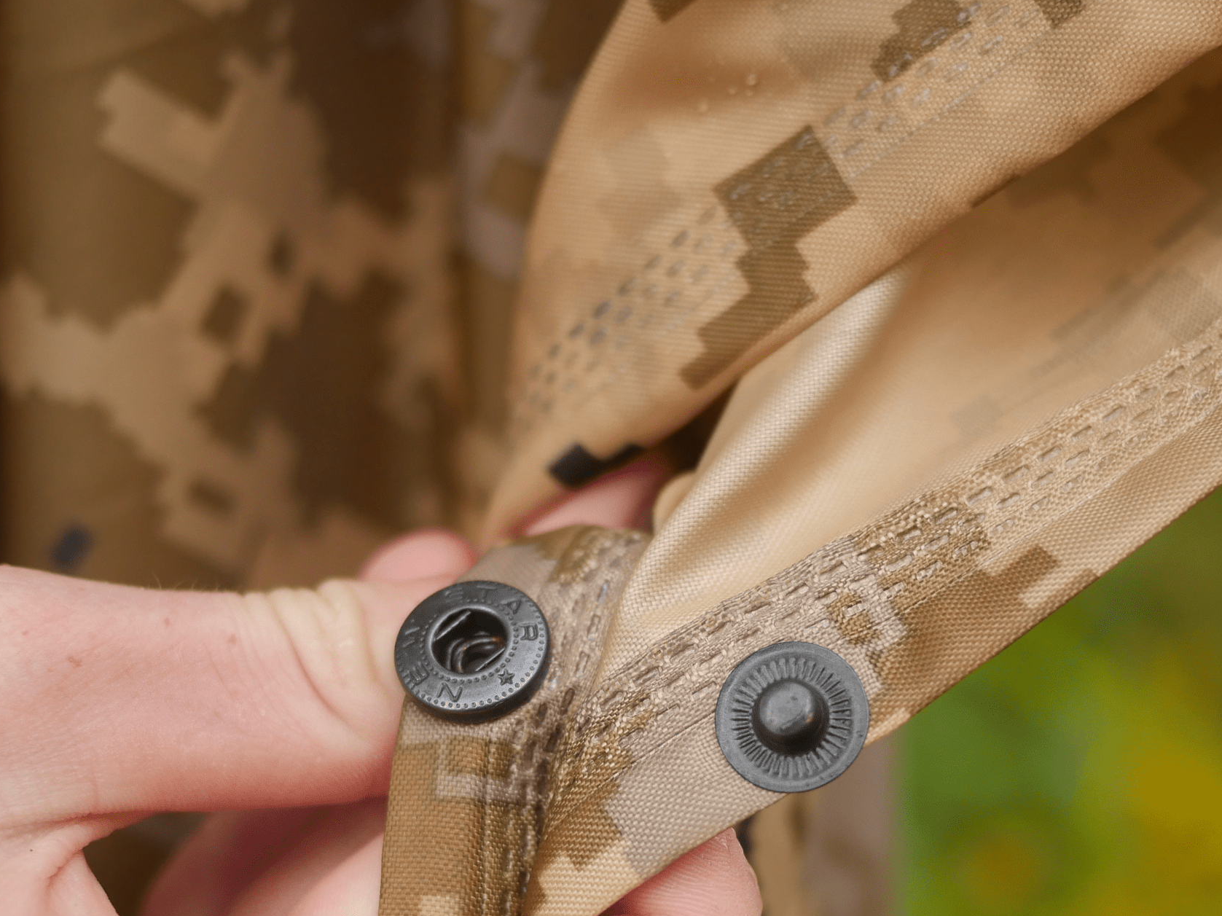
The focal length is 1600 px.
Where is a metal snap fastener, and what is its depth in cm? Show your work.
Location: (472, 651)
Opposite edges: (398, 670), (549, 629)
Span in pixels = sqrt((549 - 398)^2 + (670 - 629)^2) = 156 px
True span: about 1.5 cm
Distance from the camera = focal length * true span / span in pixels = 1600 * 1.5 / 156 = 15.4 cm
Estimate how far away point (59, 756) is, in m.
0.144
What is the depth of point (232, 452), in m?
0.211
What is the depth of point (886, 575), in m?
0.151
